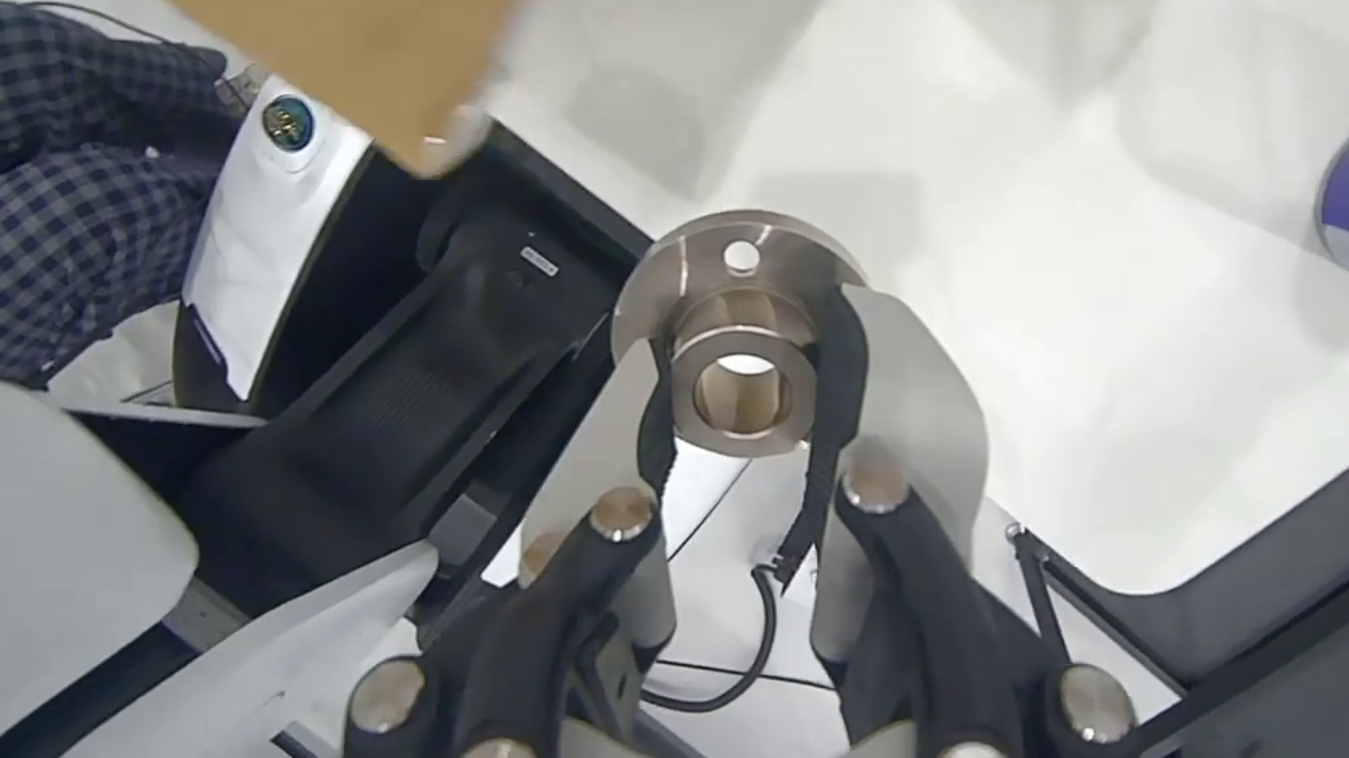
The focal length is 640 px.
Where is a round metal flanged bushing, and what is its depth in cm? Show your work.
Position in the image: (727, 286)
Opposite edges: (687, 440), (769, 213)
Size in pixels = √((769 − 687)² + (440 − 213)²) = 241 px
Actual size ≈ 4.8 cm
Distance = focal length × actual size / size in pixels = 640 × 4.8 / 241 = 12.7 cm
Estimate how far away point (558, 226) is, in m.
0.683
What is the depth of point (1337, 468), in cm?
26.2
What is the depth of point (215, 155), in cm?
74.2
